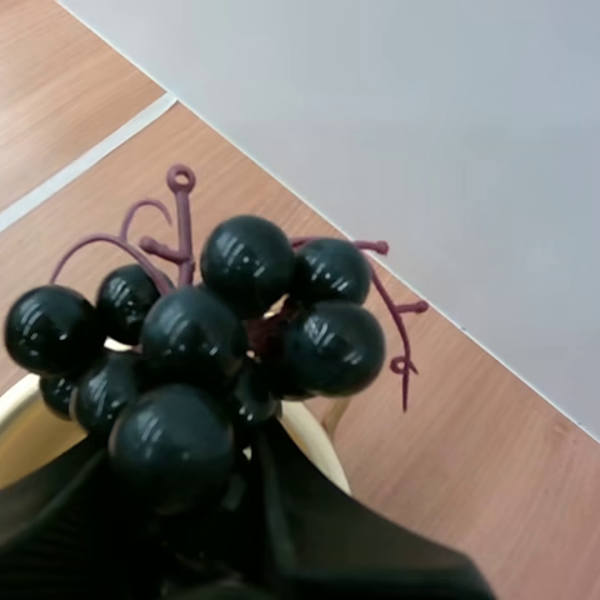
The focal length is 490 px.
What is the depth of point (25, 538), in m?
0.058
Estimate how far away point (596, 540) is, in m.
0.254
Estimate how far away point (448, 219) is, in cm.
28.2
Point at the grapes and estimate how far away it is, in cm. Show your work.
Position in the image: (205, 339)
Opposite edges: (152, 309), (238, 367)
Size in the image = √((238 - 152)² + (367 - 309)²) = 104 px
Actual size ≈ 2.1 cm
Distance from the camera = focal length × actual size / size in the image = 490 × 2.1 / 104 = 9.9 cm
